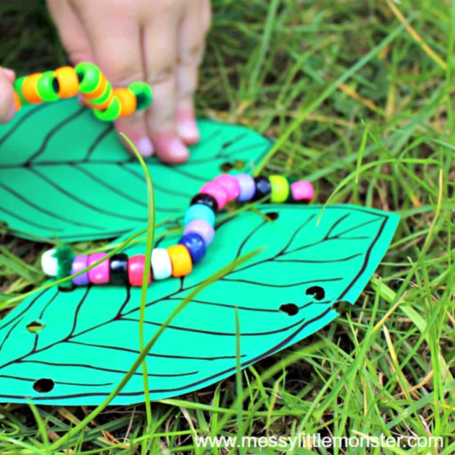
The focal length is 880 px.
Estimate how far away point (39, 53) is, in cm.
35.3
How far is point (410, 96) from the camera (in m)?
0.335
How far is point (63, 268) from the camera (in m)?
0.258
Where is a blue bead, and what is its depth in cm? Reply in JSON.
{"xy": [199, 213], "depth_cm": 26.9}
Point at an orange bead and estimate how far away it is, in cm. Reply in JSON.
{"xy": [67, 81], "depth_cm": 25.9}
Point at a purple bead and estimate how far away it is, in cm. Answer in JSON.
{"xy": [201, 230], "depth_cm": 26.4}
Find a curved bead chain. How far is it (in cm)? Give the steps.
Pixel: (189, 240)
Opposite edges: (45, 273), (309, 183)
Apparent size = √((309 - 45)² + (273 - 183)²) = 279 px
Actual size ≈ 8.2 cm
Distance from the camera = focal length × actual size / apparent size = 880 × 8.2 / 279 = 25.9 cm
